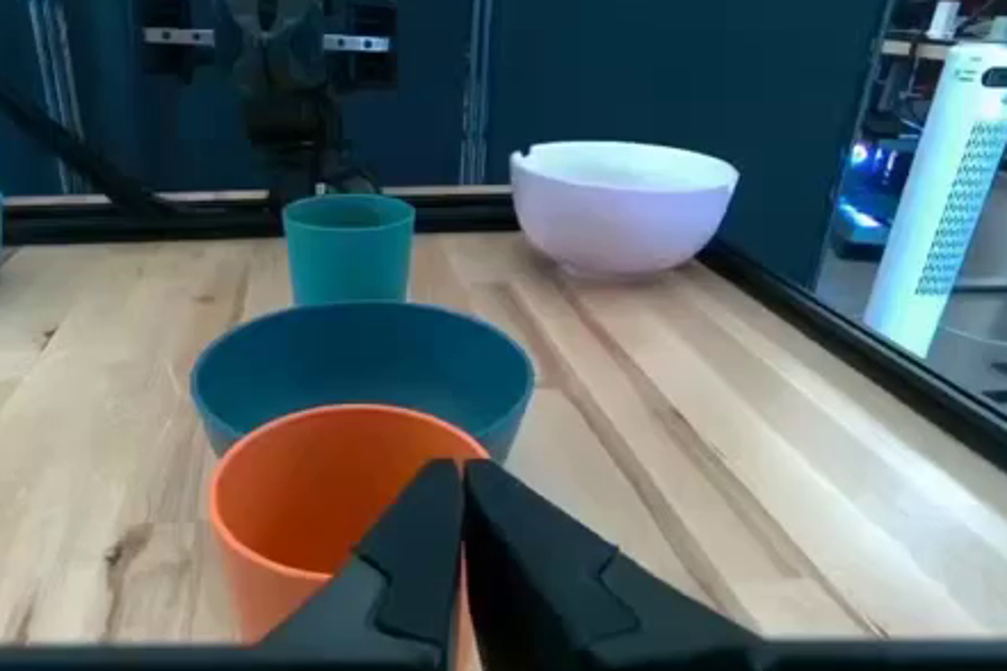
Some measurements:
Teleop here, how wide is the pale pink bowl so I can set the jaws?
A: 33.1 centimetres B: 16.3 centimetres C: 67.4 centimetres
=> B
So how far away from us is the pale pink bowl in this picture?
A: 55.4 centimetres B: 30.2 centimetres
=> A
